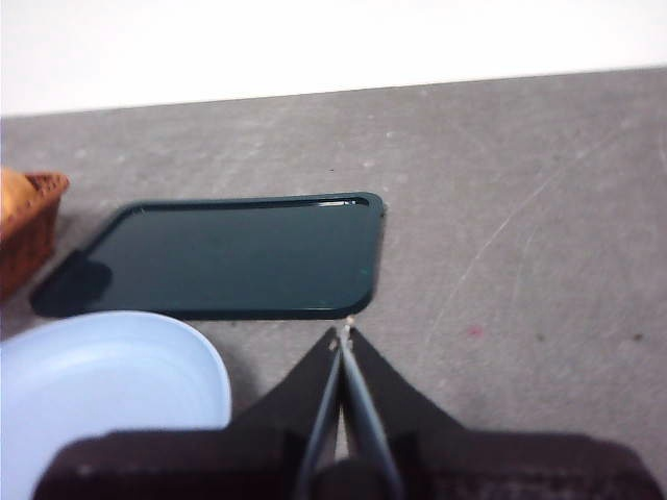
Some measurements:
Q1. left or right to line up w/ the plate seen at (87, 375)?
[A] left
[B] right
A1. [A]

Q2. Report the distance the plate seen at (87, 375) lies ahead of the fingertips along the gripper's heading.
[A] 15.2 centimeters
[B] 23.1 centimeters
[C] 10.0 centimeters
[D] 35.1 centimeters
A2. [A]

Q3. Where does the black tray seen at (295, 255) sit, left or right, with respect to the gripper?
[A] right
[B] left
A3. [B]

Q4. To aim straight at the plate seen at (87, 375), how far up or down in the gripper's own frame should the gripper travel?
[A] up 11.5 centimeters
[B] down 11.5 centimeters
A4. [B]

Q5. How much reach is still needed along the approach axis to get level with the black tray seen at (295, 255)?
[A] 42.8 centimeters
[B] 24.2 centimeters
A5. [B]

